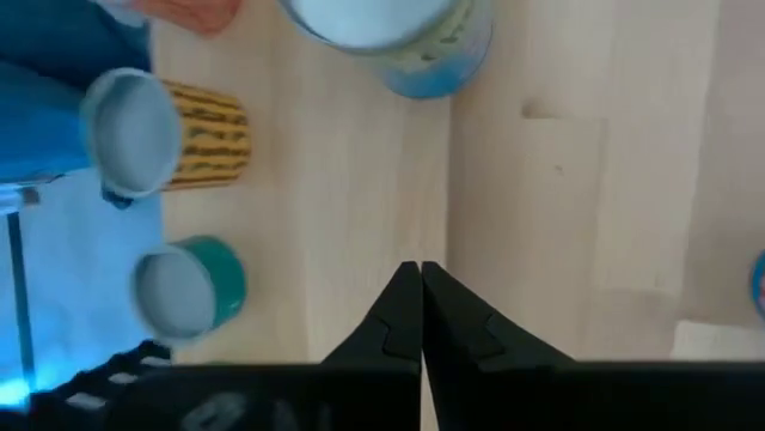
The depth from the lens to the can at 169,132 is 19 centimeters.
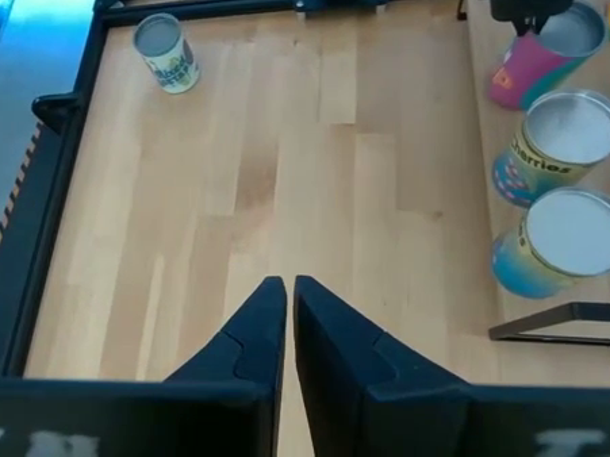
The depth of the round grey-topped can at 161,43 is 55 centimeters.
